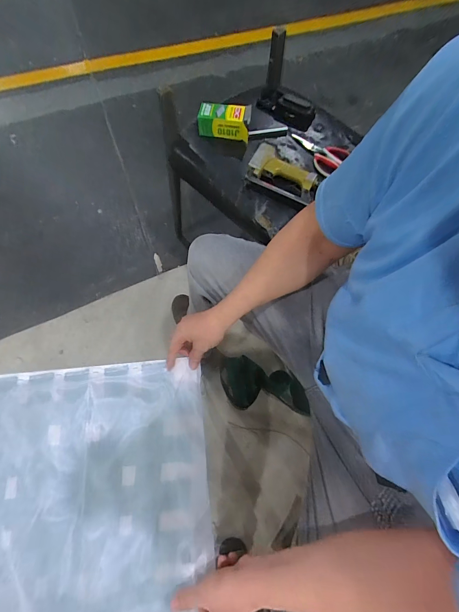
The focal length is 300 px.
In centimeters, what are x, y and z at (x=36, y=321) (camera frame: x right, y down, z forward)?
(-73.9, 6.0, 114.0)

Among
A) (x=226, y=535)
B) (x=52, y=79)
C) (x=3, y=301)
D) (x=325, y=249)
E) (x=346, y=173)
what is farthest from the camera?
(x=52, y=79)

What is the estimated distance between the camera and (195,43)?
5.226 feet

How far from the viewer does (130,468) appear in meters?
0.542

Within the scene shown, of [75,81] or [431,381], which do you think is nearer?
[431,381]

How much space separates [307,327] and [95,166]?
4.261 ft

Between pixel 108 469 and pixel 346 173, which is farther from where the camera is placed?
pixel 108 469

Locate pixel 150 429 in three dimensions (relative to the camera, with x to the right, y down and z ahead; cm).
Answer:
(-15.1, 23.6, 57.3)

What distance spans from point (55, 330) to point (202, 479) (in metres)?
0.816

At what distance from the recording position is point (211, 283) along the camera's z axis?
0.612 m

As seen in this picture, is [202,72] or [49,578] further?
[202,72]

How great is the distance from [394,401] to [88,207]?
4.650 feet

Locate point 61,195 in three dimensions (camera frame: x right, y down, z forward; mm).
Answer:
(-731, -483, 1300)

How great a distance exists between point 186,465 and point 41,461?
0.891 ft

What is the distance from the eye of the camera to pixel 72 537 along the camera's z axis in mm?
503

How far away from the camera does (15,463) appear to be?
54.8 centimetres

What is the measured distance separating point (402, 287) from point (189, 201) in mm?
1092

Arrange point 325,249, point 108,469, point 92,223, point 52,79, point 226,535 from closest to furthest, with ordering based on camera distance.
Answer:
1. point 325,249
2. point 108,469
3. point 226,535
4. point 92,223
5. point 52,79

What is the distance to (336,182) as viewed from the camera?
14.85 inches

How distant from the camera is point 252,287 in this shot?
0.492 meters

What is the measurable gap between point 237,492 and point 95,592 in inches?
19.05

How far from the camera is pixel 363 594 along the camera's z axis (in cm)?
32.4

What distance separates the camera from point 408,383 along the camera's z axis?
27.4 cm
